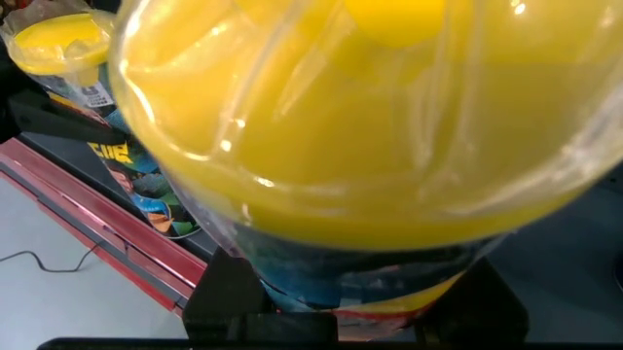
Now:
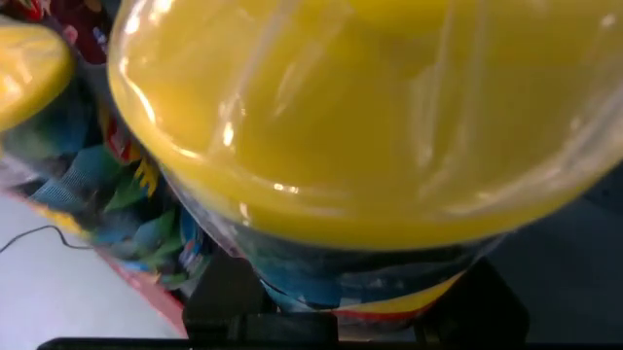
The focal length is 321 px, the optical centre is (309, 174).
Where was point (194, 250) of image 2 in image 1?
hidden
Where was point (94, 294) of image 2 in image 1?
[75, 316]
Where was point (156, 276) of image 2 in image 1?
[168, 221]
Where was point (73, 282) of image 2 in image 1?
[52, 306]
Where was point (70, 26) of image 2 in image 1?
hidden
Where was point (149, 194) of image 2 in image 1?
hidden
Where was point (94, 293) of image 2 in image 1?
[75, 315]
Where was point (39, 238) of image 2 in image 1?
[14, 265]
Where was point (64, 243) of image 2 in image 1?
[42, 268]
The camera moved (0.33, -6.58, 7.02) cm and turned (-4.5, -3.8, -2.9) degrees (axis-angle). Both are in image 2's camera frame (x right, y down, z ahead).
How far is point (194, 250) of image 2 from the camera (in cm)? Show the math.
Same point in image 1: hidden, so can't triangulate
Depth ≈ 26.0 cm
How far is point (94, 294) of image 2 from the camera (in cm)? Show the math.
Same point in image 1: (75, 316)
Lens distortion: small
Without the rotation = (75, 316) rotated by (4.5, 3.8, 2.9) degrees = (106, 271)
Disparity in y = 271 − 294 = -23 px
Pixels from centre = 271 − 174 = 97 px
Depth = (focal length × move down − pixels from centre × move ahead) ÷ disparity = (321 × (-6.58) − 97 × 7.02) ÷ (-23) = (-2112.18 − 680.94) ÷ (-23) = -2793.12 ÷ (-23) = 121.4 cm
